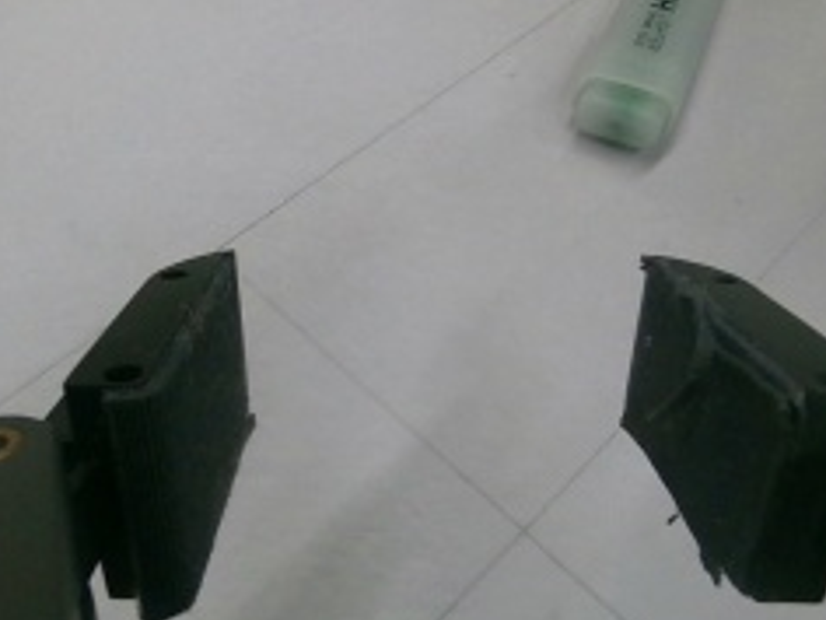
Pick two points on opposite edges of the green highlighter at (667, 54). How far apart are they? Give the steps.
Physical size ≈ 2.6 cm
Edges: (603, 31), (702, 67)
Size in the image = √((702 − 603)² + (67 − 31)²) = 105 px
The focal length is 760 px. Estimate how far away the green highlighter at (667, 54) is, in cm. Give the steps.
Depth = focal length × physical size / size in the image = 760 × 2.6 / 105 = 18.8 cm
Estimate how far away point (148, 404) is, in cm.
7.4
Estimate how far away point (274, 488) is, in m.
0.145
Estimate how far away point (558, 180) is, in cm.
18.4
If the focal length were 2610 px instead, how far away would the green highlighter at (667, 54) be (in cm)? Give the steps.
Depth = focal length × physical size / size in the image = 2610 × 2.6 / 105 = 64.6 cm
